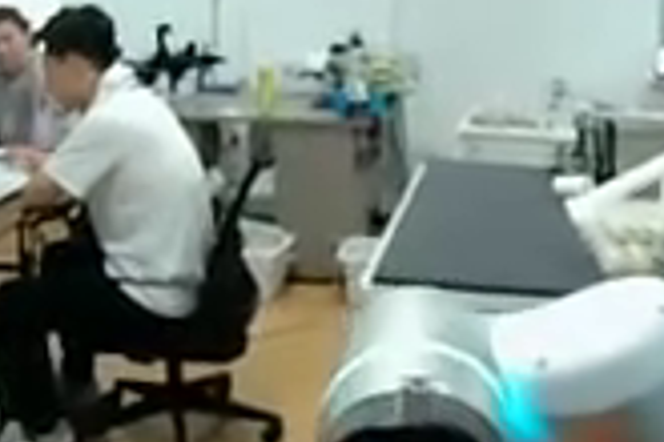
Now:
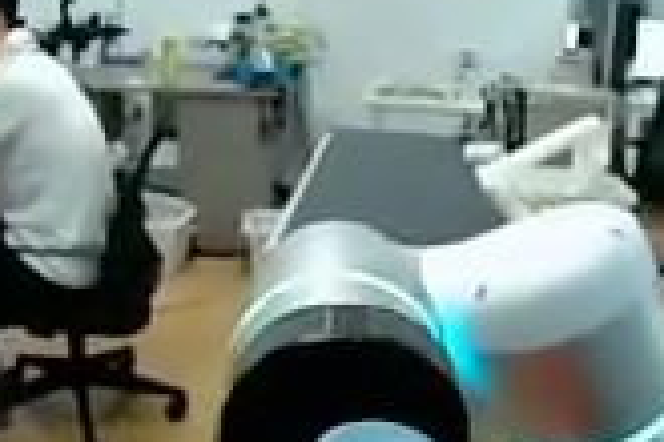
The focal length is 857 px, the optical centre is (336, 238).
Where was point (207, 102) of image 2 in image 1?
[303, 131]
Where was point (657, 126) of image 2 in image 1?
out of view
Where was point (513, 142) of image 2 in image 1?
[602, 175]
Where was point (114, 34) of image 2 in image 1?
[211, 62]
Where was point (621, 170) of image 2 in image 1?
out of view
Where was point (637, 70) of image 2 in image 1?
out of view
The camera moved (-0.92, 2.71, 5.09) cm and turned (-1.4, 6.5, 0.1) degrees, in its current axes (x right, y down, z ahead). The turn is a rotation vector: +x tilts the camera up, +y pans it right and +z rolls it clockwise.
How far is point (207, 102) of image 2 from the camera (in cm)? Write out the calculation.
Match in image 1: (303, 131)
Lens distortion: small
With the camera's turn undone = (303, 131) rotated by (1.4, -6.5, -0.1) degrees = (204, 108)
Parallax in y = 108 - 102 = 6 px, too small to triangulate
Depth by eye ~ 352.5 cm
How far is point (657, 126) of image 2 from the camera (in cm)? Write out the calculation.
Match in image 1: out of view, so can't triangulate
Depth by eye ~ 358.2 cm
